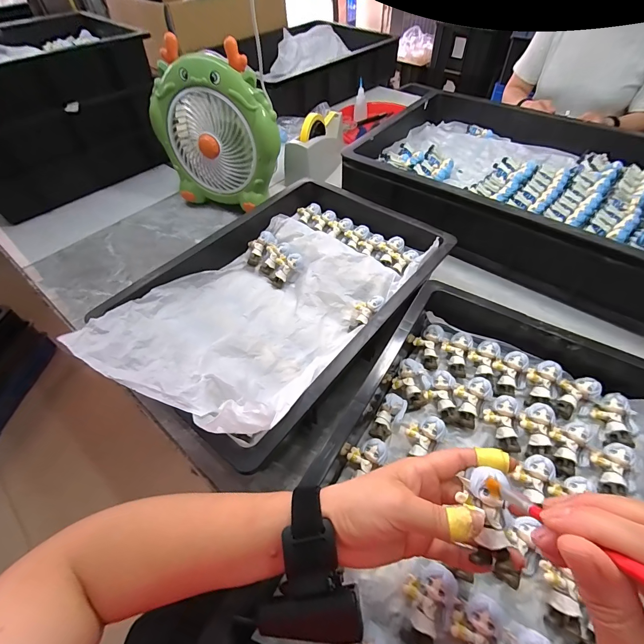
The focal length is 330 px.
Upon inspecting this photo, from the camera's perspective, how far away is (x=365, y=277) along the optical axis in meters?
0.507

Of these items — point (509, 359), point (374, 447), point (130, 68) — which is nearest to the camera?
point (374, 447)

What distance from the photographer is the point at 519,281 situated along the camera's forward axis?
573 millimetres

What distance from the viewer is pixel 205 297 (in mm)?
512

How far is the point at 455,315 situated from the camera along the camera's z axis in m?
0.454

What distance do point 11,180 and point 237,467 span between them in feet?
2.696

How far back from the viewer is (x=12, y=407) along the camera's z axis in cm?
193.4

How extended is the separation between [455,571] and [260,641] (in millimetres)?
175

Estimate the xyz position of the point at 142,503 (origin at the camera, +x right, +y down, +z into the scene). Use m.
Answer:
(-0.146, 0.148, 0.273)

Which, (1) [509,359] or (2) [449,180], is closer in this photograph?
(1) [509,359]

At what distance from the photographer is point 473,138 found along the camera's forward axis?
76.9 centimetres

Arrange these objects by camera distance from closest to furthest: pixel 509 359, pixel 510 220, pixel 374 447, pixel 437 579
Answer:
pixel 437 579 < pixel 374 447 < pixel 509 359 < pixel 510 220

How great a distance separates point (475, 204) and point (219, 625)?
1.971 feet

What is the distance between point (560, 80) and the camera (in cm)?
96.8

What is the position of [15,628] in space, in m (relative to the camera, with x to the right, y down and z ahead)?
(-0.182, 0.182, 0.198)

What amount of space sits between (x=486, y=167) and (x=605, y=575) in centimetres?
73.0

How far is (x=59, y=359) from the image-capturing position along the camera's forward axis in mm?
2020

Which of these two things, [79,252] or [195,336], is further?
[79,252]

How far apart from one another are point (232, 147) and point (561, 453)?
0.695 metres

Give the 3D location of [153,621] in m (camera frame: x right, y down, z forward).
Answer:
(-0.225, 0.402, 0.448)

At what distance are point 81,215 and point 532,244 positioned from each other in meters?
1.063

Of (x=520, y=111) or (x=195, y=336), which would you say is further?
(x=520, y=111)

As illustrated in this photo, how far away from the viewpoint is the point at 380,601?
29.3cm
